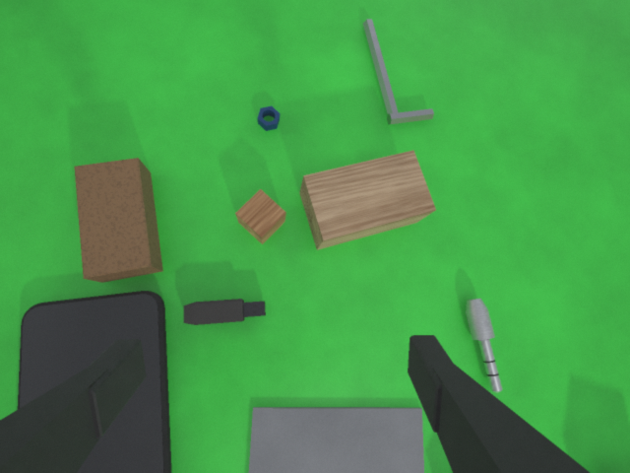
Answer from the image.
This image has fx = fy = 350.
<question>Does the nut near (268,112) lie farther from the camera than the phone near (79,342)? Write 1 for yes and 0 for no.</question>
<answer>1</answer>
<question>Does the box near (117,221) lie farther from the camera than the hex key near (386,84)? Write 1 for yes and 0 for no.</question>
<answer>0</answer>
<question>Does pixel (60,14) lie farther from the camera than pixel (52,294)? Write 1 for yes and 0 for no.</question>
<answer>1</answer>
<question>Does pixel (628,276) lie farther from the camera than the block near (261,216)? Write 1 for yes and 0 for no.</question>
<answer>1</answer>
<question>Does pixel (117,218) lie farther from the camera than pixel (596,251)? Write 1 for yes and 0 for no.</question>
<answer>0</answer>
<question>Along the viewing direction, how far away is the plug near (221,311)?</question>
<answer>0.188 m</answer>
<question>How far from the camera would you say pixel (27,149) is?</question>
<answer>0.206 m</answer>
